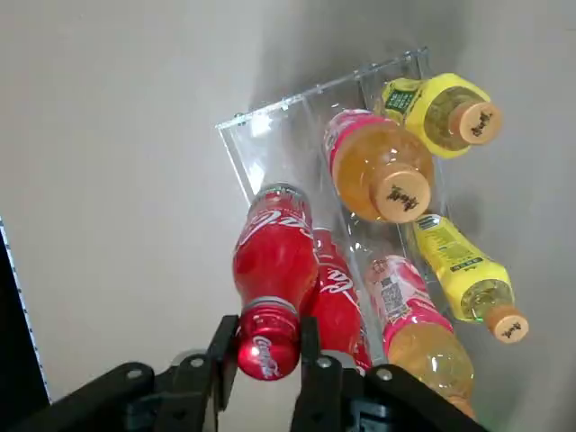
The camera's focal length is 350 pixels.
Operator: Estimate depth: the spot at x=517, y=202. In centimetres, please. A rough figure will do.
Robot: 48 centimetres.
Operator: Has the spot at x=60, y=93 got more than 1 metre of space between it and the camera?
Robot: No.
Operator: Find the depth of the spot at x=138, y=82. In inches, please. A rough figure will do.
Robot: 18 inches.
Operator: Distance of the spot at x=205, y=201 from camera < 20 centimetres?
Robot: No.
